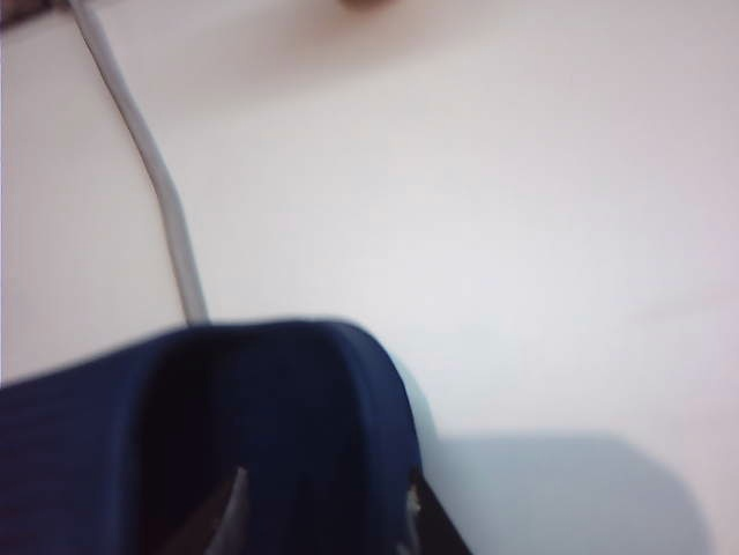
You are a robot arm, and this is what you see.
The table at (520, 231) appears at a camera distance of 174 mm.
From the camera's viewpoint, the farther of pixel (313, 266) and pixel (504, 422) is pixel (313, 266).
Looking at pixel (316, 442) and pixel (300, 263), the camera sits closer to pixel (316, 442).
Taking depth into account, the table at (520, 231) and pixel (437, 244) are 28 mm apart.
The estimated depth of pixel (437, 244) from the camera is 183 mm.
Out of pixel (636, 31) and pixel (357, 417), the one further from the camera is pixel (636, 31).
